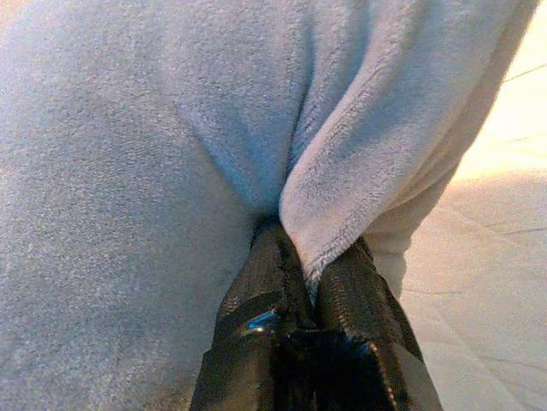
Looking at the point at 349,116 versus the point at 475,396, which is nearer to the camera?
the point at 349,116

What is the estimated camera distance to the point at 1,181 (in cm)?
7.6

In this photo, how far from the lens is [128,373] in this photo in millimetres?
73

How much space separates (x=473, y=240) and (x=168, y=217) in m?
0.312

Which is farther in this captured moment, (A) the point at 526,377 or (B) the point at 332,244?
(A) the point at 526,377

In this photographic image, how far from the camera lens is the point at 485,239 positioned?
0.307 meters

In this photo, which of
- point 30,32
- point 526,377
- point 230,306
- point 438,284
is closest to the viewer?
point 230,306

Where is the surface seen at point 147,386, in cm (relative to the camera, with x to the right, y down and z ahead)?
(-2.7, 4.0, 7.4)

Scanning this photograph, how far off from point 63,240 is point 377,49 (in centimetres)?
7.7

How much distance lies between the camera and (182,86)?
0.080 m

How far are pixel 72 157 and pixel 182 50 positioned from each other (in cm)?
3.5

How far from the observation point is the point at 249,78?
0.078m

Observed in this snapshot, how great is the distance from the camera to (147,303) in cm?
7.7

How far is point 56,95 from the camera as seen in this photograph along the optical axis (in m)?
0.080

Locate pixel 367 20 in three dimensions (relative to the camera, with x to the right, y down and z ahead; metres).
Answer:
(0.019, -0.037, 0.071)

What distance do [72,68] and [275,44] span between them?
49 mm

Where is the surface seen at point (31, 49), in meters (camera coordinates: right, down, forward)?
(-0.060, -0.038, 0.085)

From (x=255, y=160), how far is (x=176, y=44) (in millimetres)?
32

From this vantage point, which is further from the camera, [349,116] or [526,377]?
[526,377]

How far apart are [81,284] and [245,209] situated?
0.041 metres

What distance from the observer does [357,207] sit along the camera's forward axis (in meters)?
0.074

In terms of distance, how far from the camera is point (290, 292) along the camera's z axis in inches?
2.53

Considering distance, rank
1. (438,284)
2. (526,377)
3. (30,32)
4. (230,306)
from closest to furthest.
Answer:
(230,306) < (30,32) < (526,377) < (438,284)
